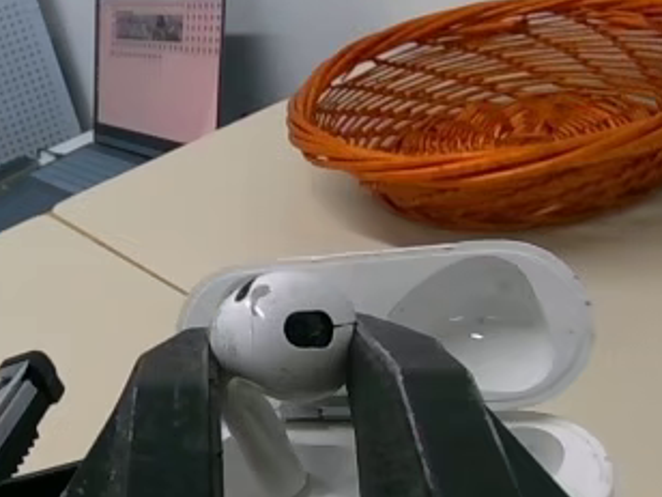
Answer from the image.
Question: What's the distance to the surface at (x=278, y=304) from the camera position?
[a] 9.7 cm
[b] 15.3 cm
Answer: [a] 9.7 cm

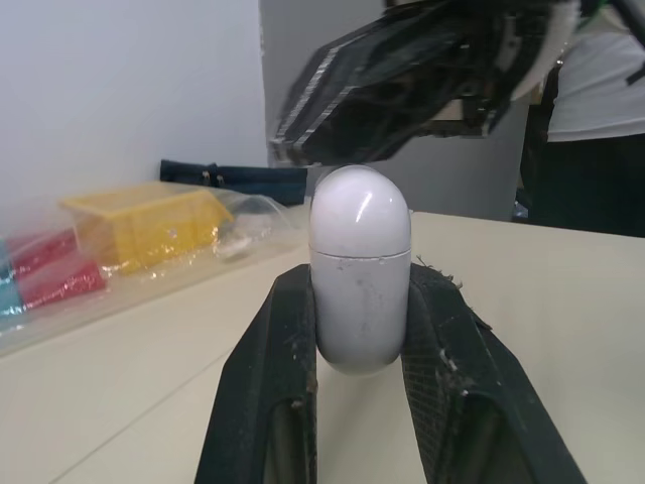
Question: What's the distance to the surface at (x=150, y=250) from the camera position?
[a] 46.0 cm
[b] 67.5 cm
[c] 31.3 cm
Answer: [a] 46.0 cm

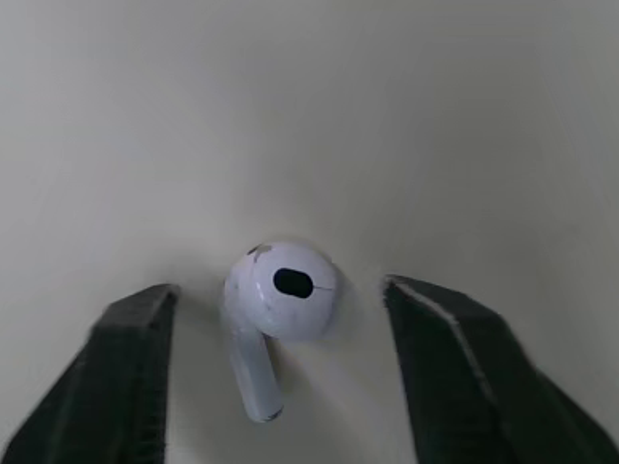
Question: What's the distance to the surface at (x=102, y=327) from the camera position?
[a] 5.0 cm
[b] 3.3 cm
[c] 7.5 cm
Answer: [c] 7.5 cm

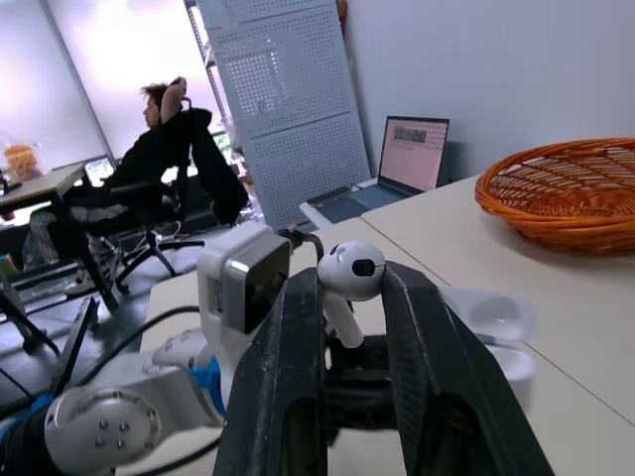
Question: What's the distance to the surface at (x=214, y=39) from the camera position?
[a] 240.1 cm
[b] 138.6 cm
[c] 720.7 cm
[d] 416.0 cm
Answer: [b] 138.6 cm

